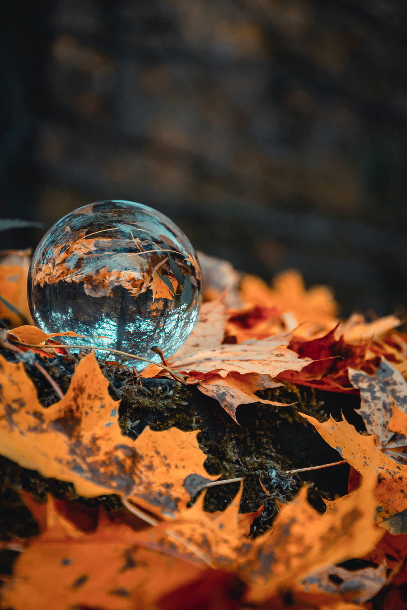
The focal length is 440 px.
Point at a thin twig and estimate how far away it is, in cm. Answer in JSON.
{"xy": [114, 352], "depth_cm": 19.9}
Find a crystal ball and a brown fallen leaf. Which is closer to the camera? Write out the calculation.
Crystal ball: at (117, 280), depth ≈ 20.8 cm
Brown fallen leaf: at (310, 541), depth ≈ 14.2 cm
Depths: 14.2 < 20.8
Closer to the camera: brown fallen leaf
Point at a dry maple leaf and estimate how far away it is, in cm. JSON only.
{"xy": [237, 369], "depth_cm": 20.7}
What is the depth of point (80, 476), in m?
0.155
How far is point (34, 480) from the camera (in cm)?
16.5
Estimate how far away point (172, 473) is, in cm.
17.0
